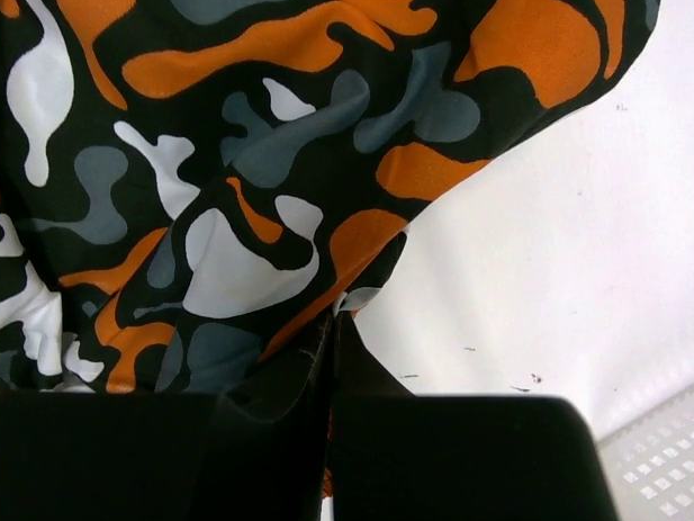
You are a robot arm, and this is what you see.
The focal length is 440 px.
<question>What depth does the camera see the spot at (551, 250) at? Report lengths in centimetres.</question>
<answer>22.6 centimetres</answer>
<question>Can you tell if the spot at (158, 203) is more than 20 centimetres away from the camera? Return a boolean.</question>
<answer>False</answer>
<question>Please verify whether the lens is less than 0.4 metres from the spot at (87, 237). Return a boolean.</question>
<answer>True</answer>
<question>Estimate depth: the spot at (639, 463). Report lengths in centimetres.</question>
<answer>29.3 centimetres</answer>
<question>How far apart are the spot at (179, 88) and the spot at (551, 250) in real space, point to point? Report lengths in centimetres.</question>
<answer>18.7 centimetres</answer>
